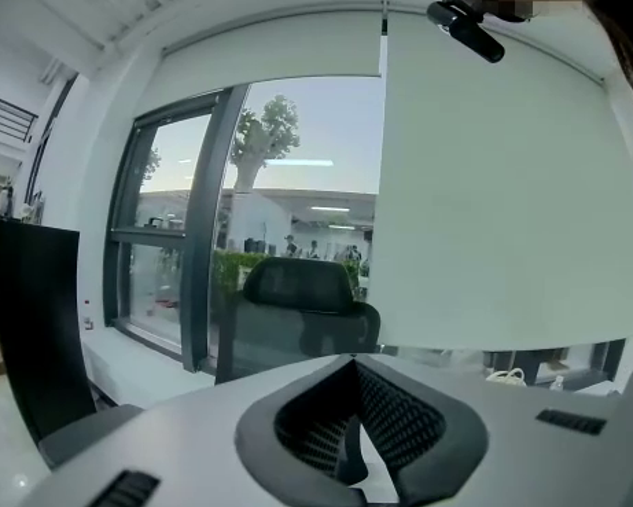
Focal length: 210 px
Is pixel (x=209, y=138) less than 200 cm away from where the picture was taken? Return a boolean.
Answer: true
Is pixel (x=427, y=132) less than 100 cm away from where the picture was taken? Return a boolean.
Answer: true
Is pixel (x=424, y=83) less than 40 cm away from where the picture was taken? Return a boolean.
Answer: false
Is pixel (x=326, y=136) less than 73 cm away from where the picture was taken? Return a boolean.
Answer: false
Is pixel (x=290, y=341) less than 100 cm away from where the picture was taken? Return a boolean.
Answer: true
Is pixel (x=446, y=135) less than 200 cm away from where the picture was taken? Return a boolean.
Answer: true
